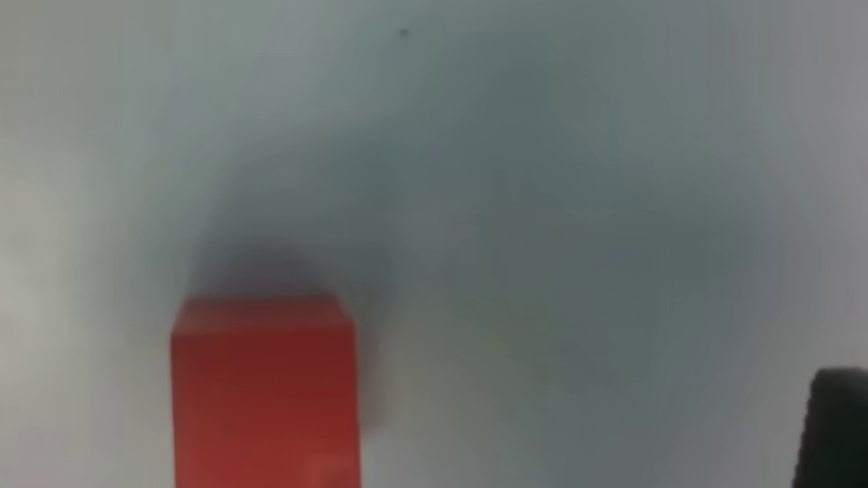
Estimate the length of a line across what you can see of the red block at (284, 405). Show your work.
Physical size ≈ 3.8 cm
Endpoints: (172, 410), (355, 403)
Size in the image = √((355 - 172)² + (410 - 403)²) = 183 px
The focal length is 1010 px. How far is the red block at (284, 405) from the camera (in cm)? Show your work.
Distance = focal length × physical size / size in the image = 1010 × 3.8 / 183 = 21.0 cm
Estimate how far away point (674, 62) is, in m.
0.265
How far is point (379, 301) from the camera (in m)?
0.258
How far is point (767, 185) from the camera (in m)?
0.269
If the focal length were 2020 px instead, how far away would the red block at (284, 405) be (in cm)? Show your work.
Distance = focal length × physical size / size in the image = 2020 × 3.8 / 183 = 41.9 cm
